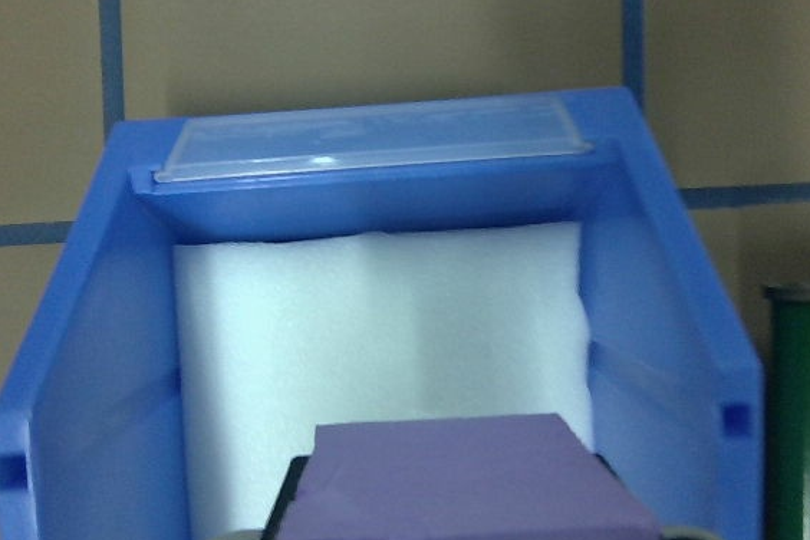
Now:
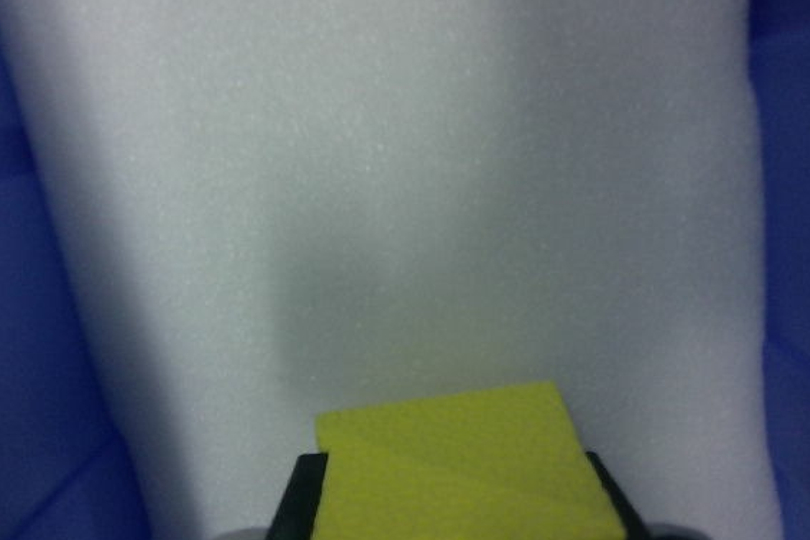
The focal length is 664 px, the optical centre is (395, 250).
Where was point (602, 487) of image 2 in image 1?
on the gripper
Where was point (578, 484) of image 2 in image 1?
moved
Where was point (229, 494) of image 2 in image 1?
out of view
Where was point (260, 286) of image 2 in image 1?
out of view
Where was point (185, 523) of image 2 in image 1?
out of view
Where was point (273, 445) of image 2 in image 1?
out of view
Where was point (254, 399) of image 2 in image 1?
out of view
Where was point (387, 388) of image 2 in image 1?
out of view
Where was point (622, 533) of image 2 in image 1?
on the gripper
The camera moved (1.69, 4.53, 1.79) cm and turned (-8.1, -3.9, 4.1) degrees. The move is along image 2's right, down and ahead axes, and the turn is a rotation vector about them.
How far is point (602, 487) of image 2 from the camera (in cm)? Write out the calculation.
Same point in image 1: it moves with the camera, so can't triangulate
Estimated depth ≈ 13.1 cm
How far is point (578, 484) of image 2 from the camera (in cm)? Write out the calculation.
Same point in image 1: it moved, so can't triangulate
Estimated depth ≈ 12.8 cm
